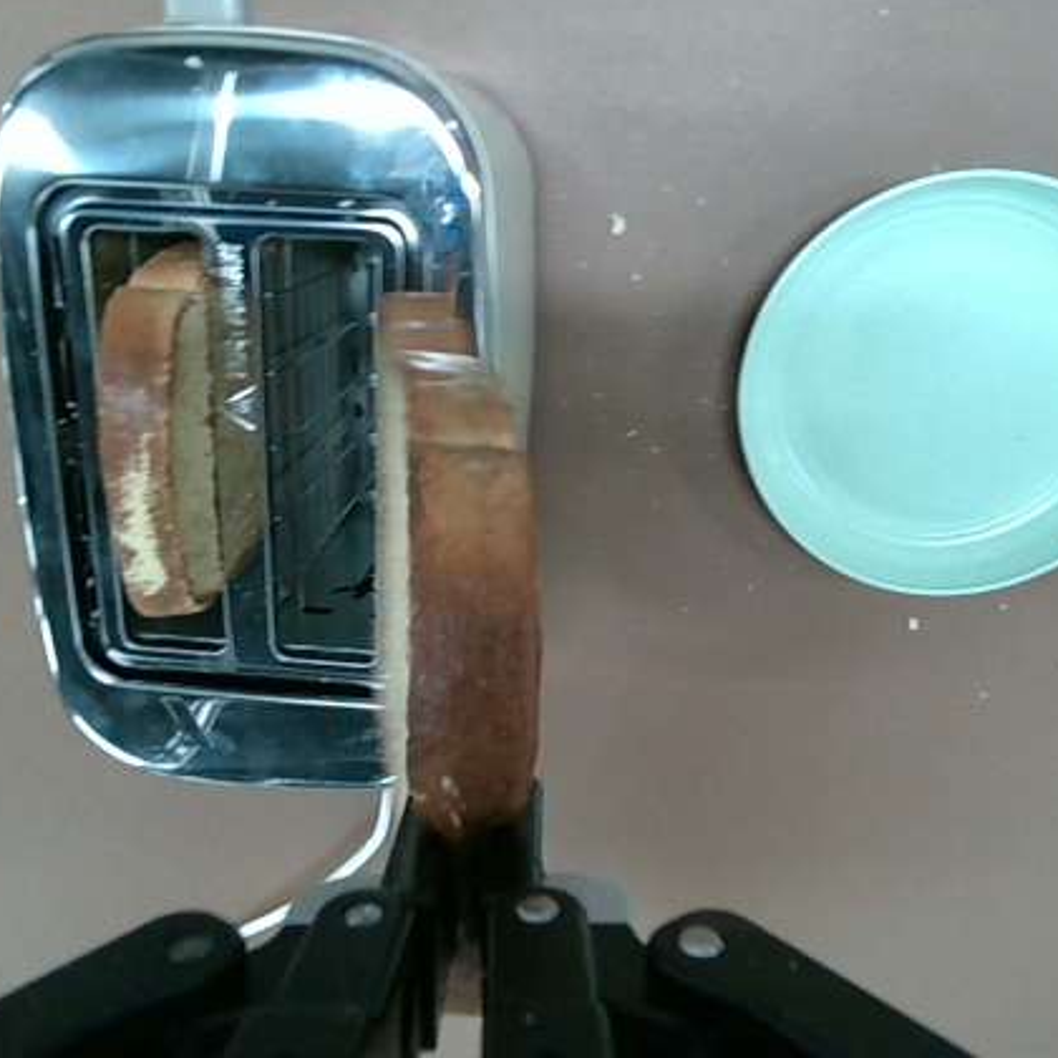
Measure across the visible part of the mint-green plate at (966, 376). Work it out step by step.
Real size ≈ 19.9 cm
Opposite edges: (964, 172), (964, 593)
Size in the image = 593 - 172 = 421 px
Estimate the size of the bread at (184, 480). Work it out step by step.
Real size ≈ 10.4 cm
Opposite edges: (158, 256), (199, 609)
Size in the image = √((199 - 158)² + (609 - 256)²) = 355 px
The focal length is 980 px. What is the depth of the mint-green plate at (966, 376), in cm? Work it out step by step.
Depth = focal length × real size / size in the image = 980 × 19.9 / 421 = 46.3 cm
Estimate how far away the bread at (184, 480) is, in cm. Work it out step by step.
Depth = focal length × real size / size in the image = 980 × 10.4 / 355 = 28.7 cm
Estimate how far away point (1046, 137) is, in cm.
42.9
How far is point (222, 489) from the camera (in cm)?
29.8
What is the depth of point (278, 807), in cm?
56.9
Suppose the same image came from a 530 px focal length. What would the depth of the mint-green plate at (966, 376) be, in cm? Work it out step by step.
Depth = focal length × real size / size in the image = 530 × 19.9 / 421 = 25.1 cm
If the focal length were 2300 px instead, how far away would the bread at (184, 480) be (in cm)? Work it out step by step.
Depth = focal length × real size / size in the image = 2300 × 10.4 / 355 = 67.4 cm
